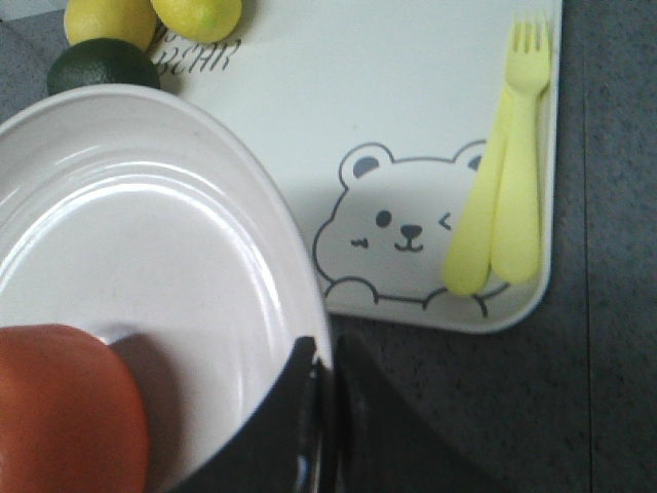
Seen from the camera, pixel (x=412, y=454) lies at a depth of 0.07 m.
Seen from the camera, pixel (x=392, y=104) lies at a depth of 0.33 m.
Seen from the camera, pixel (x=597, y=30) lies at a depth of 0.30 m.
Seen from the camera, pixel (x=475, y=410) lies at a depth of 0.23 m.
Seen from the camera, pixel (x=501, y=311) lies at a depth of 0.24 m.
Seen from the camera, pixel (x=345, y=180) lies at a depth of 0.31 m.
